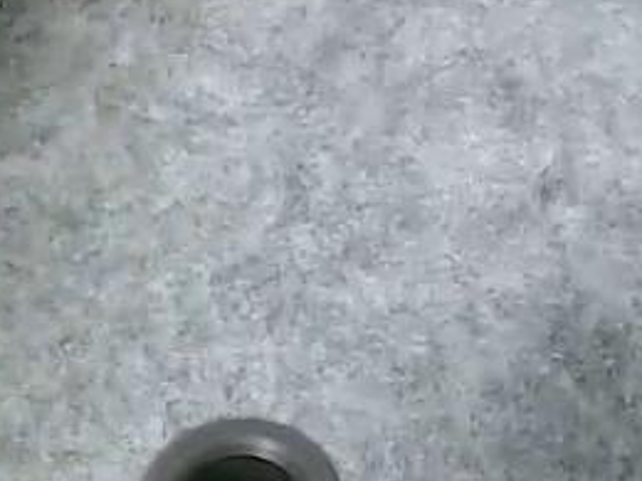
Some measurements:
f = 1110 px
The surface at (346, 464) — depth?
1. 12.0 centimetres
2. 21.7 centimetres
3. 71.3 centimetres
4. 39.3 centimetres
2.
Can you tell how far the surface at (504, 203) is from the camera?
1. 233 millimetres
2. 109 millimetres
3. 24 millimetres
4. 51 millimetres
1.
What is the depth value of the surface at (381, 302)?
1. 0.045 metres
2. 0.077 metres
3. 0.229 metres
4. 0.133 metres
3.
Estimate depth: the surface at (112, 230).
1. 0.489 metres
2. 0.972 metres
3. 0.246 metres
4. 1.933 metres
3.
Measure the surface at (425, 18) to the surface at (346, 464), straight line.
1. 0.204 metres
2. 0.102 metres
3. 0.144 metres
2.
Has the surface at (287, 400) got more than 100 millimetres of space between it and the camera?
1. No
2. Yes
2.
